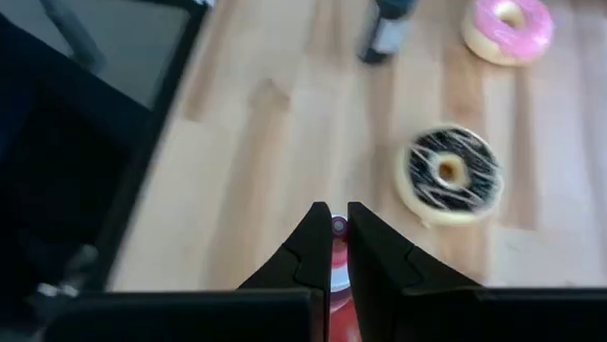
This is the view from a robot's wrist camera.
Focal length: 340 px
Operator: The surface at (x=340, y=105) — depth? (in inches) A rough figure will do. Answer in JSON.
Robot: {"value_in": 12}
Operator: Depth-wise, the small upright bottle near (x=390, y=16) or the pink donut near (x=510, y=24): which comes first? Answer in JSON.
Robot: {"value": "small upright bottle"}
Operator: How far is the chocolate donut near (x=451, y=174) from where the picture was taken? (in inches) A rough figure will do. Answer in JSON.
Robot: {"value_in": 10}
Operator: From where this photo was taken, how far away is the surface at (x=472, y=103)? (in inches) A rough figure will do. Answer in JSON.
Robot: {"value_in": 12}
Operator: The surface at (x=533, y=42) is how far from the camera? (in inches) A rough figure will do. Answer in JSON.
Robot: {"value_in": 12}
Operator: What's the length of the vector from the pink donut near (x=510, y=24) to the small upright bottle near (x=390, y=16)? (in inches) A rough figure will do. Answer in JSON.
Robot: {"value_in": 6}
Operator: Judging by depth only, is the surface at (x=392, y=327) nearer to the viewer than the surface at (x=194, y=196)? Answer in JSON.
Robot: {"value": true}
